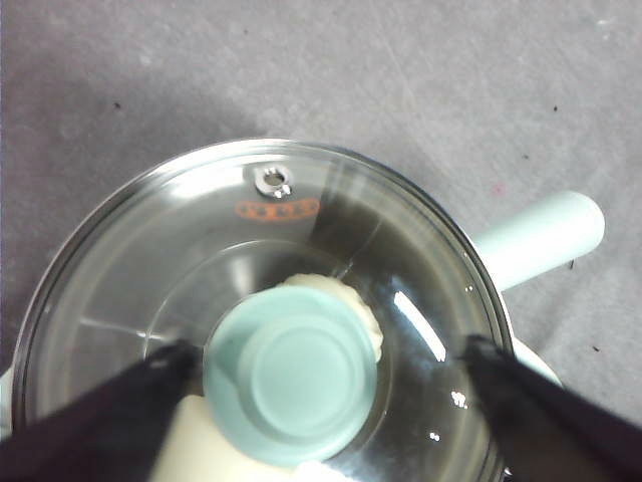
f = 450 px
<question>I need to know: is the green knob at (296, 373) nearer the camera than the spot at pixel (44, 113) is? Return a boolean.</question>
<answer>True</answer>
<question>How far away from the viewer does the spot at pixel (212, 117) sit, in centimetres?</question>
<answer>Close to 30.8 cm.</answer>
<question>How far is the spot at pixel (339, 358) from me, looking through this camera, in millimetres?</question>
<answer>Roughly 109 mm from the viewpoint.</answer>
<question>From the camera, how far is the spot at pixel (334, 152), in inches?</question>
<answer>Depth: 6.6 in.</answer>
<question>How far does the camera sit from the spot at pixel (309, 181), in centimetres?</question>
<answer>Roughly 17.1 cm.</answer>
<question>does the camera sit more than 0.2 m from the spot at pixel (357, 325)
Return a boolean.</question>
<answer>False</answer>
